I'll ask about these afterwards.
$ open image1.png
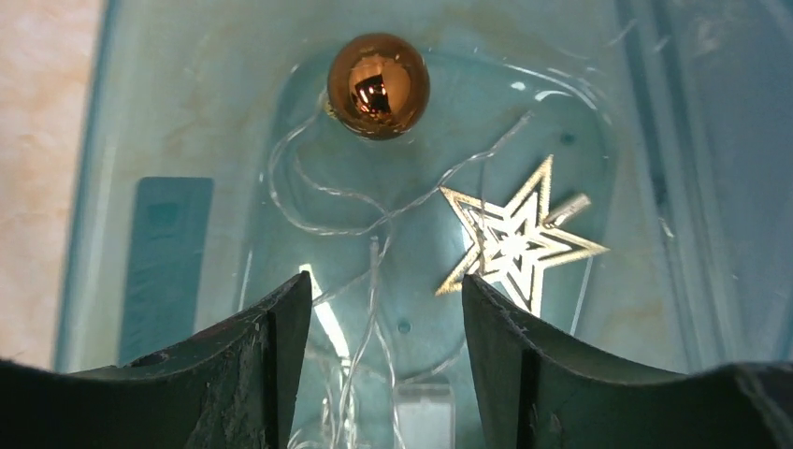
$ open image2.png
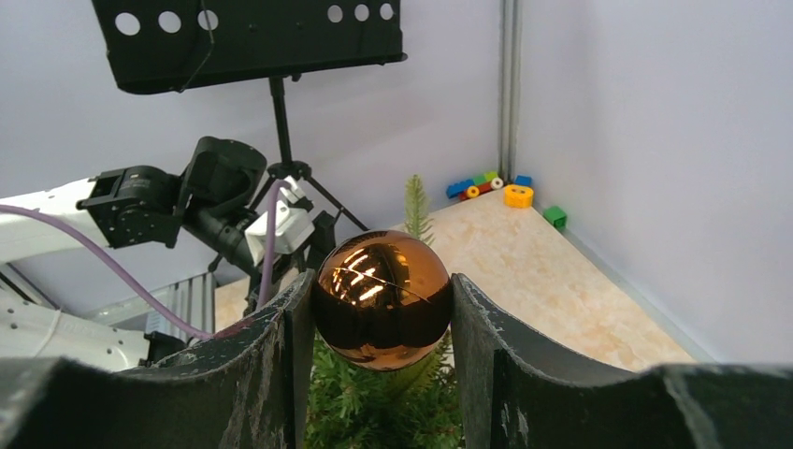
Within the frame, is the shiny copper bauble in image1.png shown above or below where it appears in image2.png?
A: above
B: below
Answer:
A
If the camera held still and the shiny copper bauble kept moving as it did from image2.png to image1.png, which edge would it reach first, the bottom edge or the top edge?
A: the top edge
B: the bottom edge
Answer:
A
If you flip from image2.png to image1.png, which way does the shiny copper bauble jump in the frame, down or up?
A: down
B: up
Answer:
B
